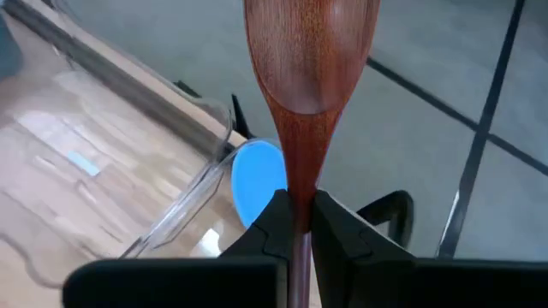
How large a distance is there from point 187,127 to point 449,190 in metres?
1.485

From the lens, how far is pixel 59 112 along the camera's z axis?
0.313 metres

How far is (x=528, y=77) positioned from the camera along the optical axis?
1.937 meters

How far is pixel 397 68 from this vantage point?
172.3 centimetres

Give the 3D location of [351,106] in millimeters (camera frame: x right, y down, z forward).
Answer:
(423, -270, 1533)

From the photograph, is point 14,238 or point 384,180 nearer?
point 14,238

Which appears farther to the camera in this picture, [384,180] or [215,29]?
[215,29]

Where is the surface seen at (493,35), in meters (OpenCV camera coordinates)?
(1.647, -0.902, 2.075)

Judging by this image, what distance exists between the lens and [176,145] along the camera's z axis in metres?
0.325

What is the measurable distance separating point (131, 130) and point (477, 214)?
5.296 feet

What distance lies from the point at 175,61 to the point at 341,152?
98.3 cm

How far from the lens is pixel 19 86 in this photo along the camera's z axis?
1.037 feet

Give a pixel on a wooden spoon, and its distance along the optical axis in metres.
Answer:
(310, 77), 0.087 metres

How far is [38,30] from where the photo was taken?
1.137 ft

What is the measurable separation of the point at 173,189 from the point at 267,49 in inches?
9.91

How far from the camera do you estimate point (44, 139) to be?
11.70 inches

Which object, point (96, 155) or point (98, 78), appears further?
point (98, 78)

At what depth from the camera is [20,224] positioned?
0.260 m
